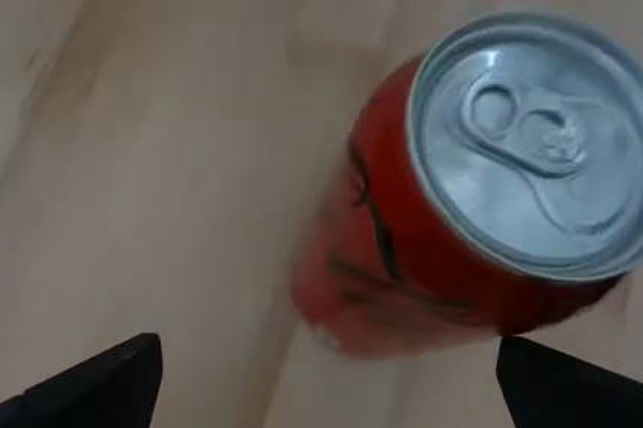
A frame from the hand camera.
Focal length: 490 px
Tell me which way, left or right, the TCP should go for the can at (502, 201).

Right

